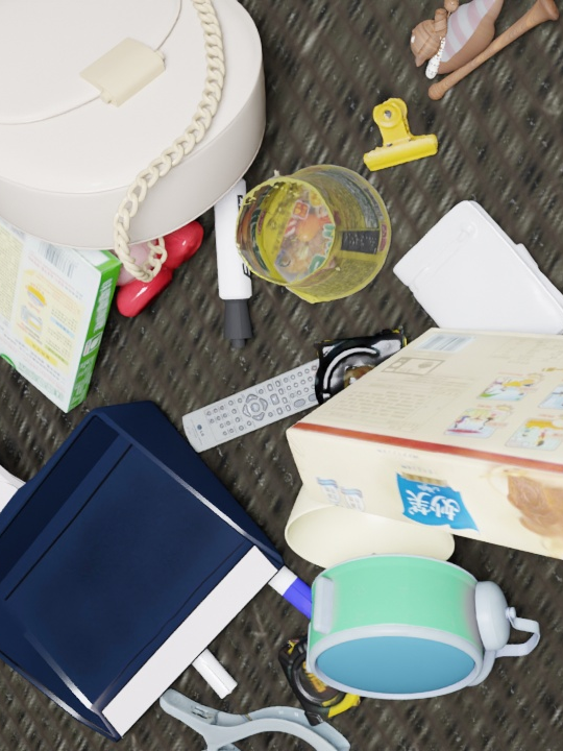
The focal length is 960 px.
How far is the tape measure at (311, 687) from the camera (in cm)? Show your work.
Edges: (281, 647), (343, 713)
Real size across the view ≈ 7.0 cm
Size in pixels = √((343 - 281)² + (713 - 647)²) = 91 px
Depth = focal length × real size / size in pixels = 960 × 7.0 / 91 = 73.8 cm
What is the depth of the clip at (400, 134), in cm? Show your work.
Edges: (365, 153), (435, 153)
Real size across the view ≈ 5.0 cm
Size in pixels = 435 - 365 = 70 px
Depth = focal length × real size / size in pixels = 960 × 5.0 / 70 = 68.6 cm
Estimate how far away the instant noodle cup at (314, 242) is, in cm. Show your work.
Edges: (236, 233), (391, 233)
Real size across the view ≈ 10.7 cm
Size in pixels = 391 - 236 = 155 px
Depth = focal length × real size / size in pixels = 960 × 10.7 / 155 = 66.3 cm
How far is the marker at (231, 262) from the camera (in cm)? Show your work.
Edges: (228, 190), (238, 346)
Real size across the view ≈ 11.7 cm
Size in pixels = √((238 - 228)² + (346 - 190)²) = 156 px
Depth = focal length × real size / size in pixels = 960 × 11.7 / 156 = 72.0 cm
